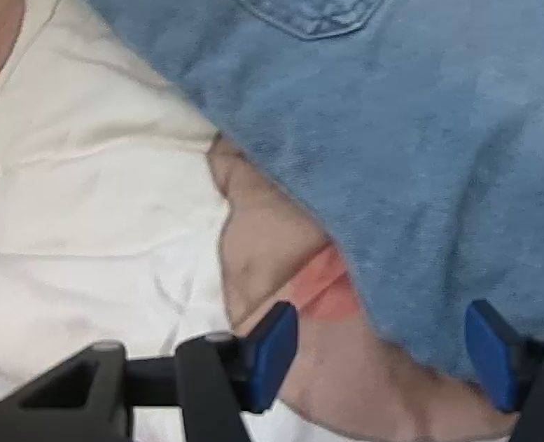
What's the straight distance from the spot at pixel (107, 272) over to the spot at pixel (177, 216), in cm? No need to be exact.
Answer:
About 5 centimeters
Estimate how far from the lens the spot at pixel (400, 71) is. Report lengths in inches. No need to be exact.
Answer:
About 9 inches
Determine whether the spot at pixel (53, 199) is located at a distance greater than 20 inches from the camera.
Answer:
No
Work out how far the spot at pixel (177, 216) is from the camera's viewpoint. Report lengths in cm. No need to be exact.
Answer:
About 25 centimeters
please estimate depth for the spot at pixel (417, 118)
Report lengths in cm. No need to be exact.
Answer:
About 24 centimeters
